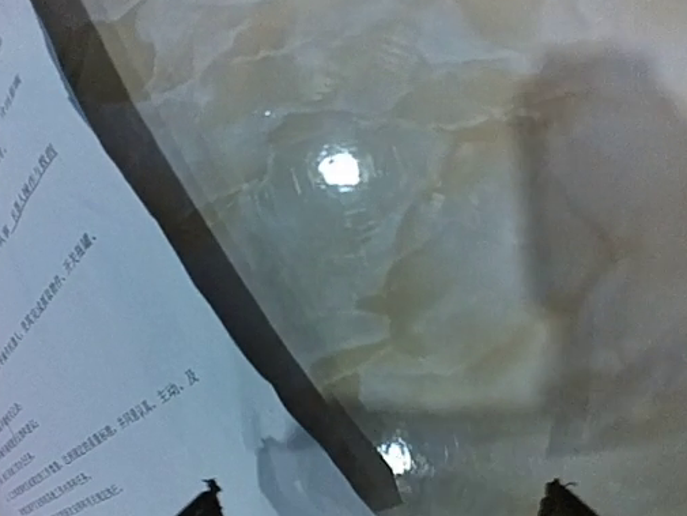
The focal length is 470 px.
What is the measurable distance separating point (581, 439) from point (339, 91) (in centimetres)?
10.2

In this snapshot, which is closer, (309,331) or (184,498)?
(309,331)

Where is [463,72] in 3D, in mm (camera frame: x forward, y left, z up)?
(91, -25, 39)

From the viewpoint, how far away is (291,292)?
110 mm

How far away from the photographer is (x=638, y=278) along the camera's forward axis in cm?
8.9

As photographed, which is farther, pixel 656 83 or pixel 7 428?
pixel 7 428

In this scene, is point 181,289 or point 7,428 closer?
point 181,289

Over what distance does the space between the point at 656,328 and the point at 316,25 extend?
0.345ft

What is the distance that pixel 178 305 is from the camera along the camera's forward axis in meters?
0.120

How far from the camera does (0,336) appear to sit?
147mm

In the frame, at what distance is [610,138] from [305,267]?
0.075m

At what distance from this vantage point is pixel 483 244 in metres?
0.097

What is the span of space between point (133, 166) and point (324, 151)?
5.4 centimetres

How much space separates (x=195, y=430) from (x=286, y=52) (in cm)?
10.7

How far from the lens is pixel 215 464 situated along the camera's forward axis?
12.8cm

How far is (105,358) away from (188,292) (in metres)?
0.043

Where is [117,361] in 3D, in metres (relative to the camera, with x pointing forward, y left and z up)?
(0.130, 0.070, -0.031)

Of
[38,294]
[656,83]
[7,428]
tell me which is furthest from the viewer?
[7,428]

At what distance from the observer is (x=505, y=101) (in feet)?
0.295

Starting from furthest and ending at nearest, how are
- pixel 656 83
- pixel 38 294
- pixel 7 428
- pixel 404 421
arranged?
pixel 7 428
pixel 38 294
pixel 404 421
pixel 656 83

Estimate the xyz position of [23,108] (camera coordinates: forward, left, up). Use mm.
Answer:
(123, 106, 50)

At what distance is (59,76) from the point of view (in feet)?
0.379

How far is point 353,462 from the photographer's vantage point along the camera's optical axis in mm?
116
